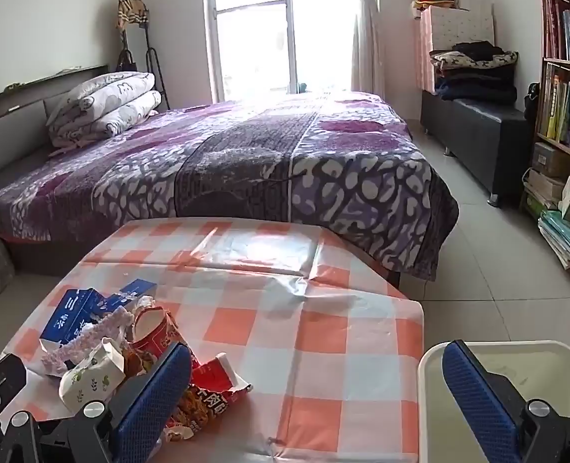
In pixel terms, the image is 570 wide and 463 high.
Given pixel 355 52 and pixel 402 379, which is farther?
pixel 355 52

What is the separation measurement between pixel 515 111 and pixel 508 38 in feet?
2.240

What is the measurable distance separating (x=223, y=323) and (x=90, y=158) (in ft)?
3.718

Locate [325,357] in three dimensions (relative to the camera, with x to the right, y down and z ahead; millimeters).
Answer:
(41, 132, 304)

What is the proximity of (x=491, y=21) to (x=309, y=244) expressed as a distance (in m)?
2.088

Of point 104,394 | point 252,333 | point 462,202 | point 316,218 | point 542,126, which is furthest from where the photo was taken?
point 462,202

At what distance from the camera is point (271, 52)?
2.359 m

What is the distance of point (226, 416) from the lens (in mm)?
254

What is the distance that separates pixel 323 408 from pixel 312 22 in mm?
2701

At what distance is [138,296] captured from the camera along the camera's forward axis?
38.1 cm

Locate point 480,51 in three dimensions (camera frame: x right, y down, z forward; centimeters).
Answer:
(111.5, -112.1, 133.8)

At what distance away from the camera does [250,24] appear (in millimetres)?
2246

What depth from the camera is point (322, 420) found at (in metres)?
0.241

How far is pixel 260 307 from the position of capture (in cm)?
37.5

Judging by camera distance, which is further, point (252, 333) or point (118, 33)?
point (118, 33)

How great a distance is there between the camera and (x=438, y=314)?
2.148ft

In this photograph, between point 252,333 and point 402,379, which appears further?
point 252,333

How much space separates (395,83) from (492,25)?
3.121 feet

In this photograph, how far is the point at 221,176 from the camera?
2.055 ft

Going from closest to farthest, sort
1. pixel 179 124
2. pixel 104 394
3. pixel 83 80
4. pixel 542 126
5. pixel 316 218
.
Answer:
1. pixel 104 394
2. pixel 316 218
3. pixel 542 126
4. pixel 179 124
5. pixel 83 80

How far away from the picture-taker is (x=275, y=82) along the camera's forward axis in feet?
8.258

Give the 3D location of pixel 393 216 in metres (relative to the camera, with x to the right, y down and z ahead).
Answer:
(0.195, -0.029, 0.535)

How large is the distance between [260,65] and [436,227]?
2.445m
